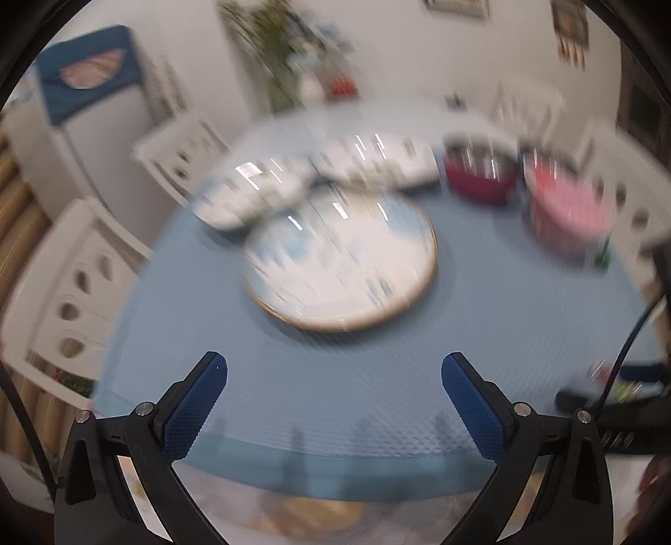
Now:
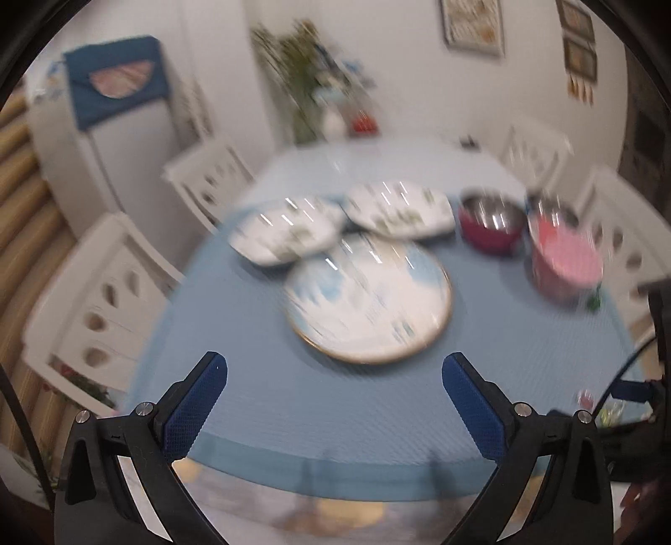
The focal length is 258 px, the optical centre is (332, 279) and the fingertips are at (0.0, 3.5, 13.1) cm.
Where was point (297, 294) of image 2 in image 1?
[258, 257]
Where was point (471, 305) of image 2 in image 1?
[460, 259]
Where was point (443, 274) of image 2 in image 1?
[427, 224]
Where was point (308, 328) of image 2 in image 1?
[270, 294]
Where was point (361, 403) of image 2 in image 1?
[331, 380]
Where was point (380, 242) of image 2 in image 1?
[353, 194]
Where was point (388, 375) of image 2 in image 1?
[363, 344]
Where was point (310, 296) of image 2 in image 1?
[274, 258]
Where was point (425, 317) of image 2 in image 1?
[406, 273]
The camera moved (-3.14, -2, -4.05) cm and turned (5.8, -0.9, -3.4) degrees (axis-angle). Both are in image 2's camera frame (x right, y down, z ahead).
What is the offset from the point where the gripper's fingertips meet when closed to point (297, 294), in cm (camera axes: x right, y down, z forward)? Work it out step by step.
In image 1: (258, 257)
Lens distortion: small
Corrected for the turn = (258, 257) rotated by (-5.8, 0.9, 3.4) degrees = (263, 279)
Parallax in x = 263 - 297 = -34 px
Pixels from centre = 263 - 332 = -69 px
Depth = (focal length * move right - pixels from centre * move ahead) / parallax = (258 * (-3.14) - (-69) * (-4.05)) / (-34) = (-810.12 - 279.45) / (-34) = -1089.57 / (-34) = 32.0 cm
Right of the camera ~ -4.5 cm
Down from the camera ~ 1.8 cm
Offset = (right, down, depth) - fingertips = (-4.5, 1.8, 32.0) - (0.0, 3.5, 13.1) = (-4.5, -1.7, 18.9) cm
If I closed now, would that point be between the fingertips? no
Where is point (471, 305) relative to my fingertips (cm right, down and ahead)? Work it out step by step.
In image 1: (460, 259)
Lens distortion: too large to triangulate
Depth by eye ~ 28.5 cm
Right of the camera ~ 17.1 cm
Down from the camera ~ 3.2 cm
Offset = (right, down, depth) - fingertips = (17.1, 3.2, 28.5) - (0.0, 3.5, 13.1) = (17.1, -0.3, 15.4) cm
If I closed now, would that point be between the fingertips? no
